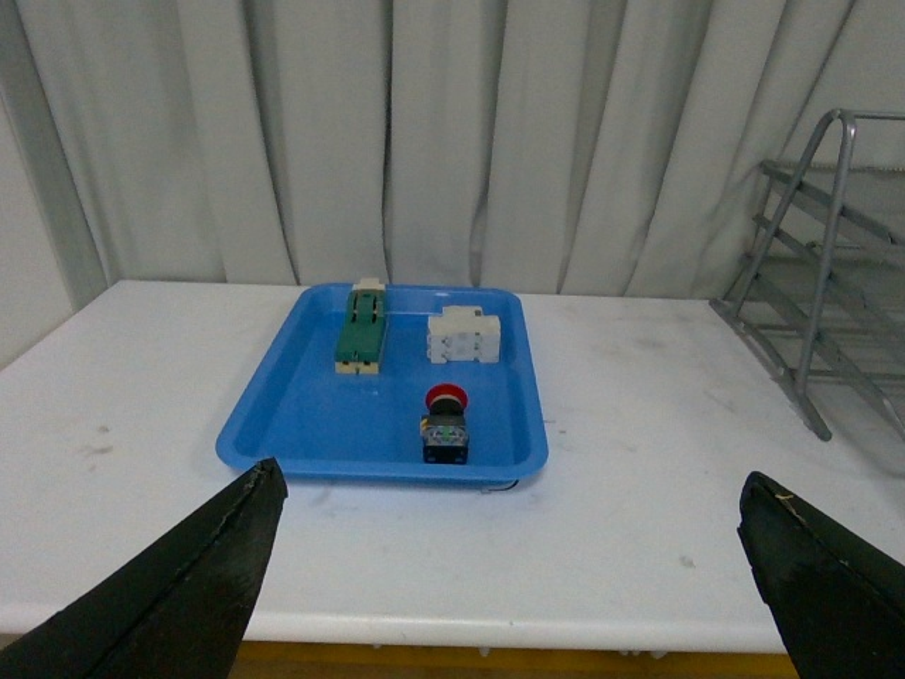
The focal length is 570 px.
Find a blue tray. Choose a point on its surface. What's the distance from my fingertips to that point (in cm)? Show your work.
Where the fingertips would meet: at (501, 467), depth ≈ 10.2 cm
Blue tray: at (283, 410), depth ≈ 52.6 cm
Forward = object depth − fingertip depth = 52.6 − 10.2 = 42.4 cm
Right of the fingertips ≈ -16.6 cm
Down from the fingertips ≈ 3.7 cm
Straight-line distance = √(forward² + right² + down²) = √(42.4² + (-16.6)² + 3.7²) = 45.7 cm
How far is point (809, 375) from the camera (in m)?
0.602
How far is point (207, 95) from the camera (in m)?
0.586
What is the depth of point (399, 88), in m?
0.585
